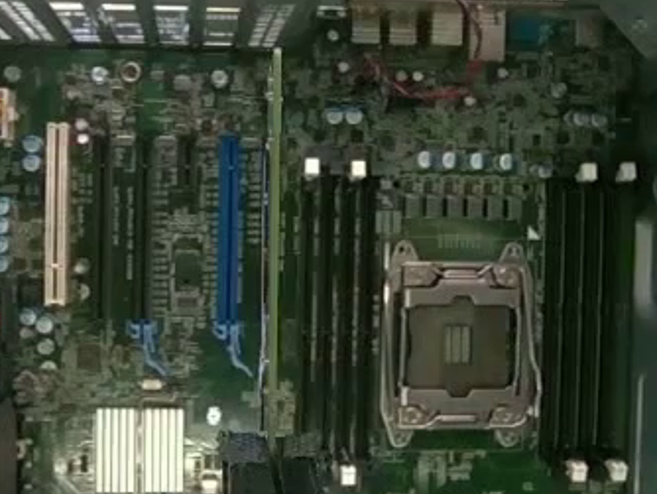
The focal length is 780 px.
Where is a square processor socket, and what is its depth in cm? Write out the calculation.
Location: (459, 321)
Opposite edges: (460, 262), (460, 428)
Size in the image = 428 − 262 = 166 px
Real size ≈ 8.2 cm
Distance from the camera = focal length × real size ÷ size in the image = 780 × 8.2 ÷ 166 = 38.5 cm
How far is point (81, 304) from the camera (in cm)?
37.7
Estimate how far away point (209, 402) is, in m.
0.382
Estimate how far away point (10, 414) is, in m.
0.345
